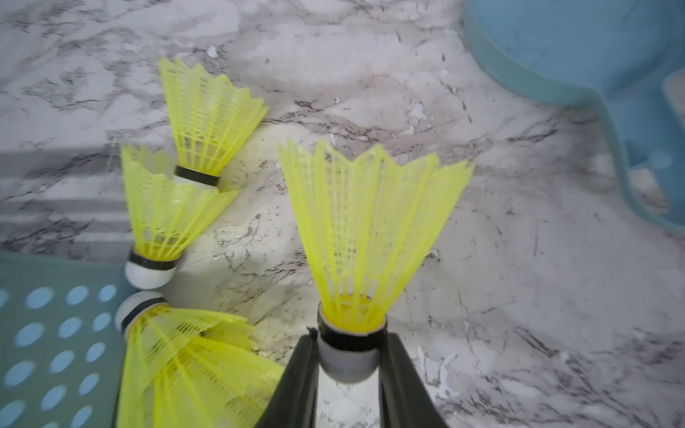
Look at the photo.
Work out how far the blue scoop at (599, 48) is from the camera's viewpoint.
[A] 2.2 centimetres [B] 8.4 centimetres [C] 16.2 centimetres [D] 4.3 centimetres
[C] 16.2 centimetres

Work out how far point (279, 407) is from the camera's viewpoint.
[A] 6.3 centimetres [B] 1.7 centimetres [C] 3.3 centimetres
[A] 6.3 centimetres

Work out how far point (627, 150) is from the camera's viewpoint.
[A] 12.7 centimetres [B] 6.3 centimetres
[A] 12.7 centimetres

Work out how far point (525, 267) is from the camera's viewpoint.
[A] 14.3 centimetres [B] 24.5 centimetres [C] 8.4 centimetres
[A] 14.3 centimetres

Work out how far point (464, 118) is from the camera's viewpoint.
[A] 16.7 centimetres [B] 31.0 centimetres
[A] 16.7 centimetres

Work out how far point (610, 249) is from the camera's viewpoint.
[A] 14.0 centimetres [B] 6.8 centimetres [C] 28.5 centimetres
[A] 14.0 centimetres

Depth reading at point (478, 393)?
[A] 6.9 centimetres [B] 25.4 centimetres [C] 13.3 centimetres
[C] 13.3 centimetres

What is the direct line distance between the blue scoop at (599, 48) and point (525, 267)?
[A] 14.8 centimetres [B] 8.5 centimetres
[A] 14.8 centimetres

